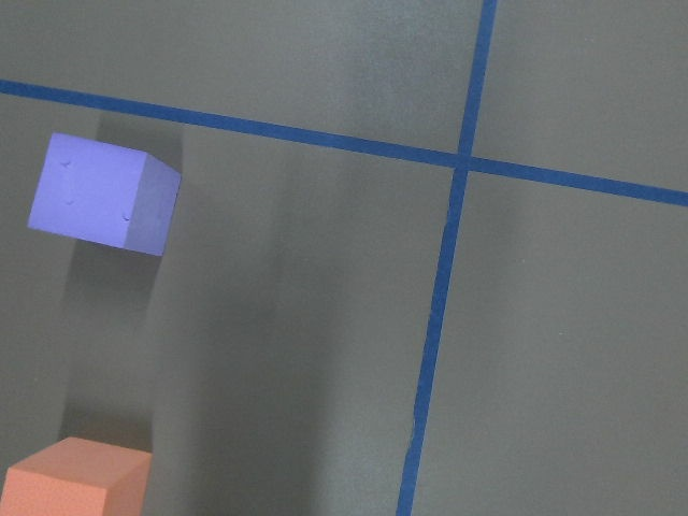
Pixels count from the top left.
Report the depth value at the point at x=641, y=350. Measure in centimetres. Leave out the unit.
34.6

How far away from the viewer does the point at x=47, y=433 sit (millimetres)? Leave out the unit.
349

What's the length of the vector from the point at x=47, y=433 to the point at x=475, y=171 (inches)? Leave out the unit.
14.0

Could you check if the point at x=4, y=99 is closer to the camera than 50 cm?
yes

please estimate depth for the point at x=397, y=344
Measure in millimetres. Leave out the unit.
349

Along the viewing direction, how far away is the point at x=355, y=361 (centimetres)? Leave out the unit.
34.9

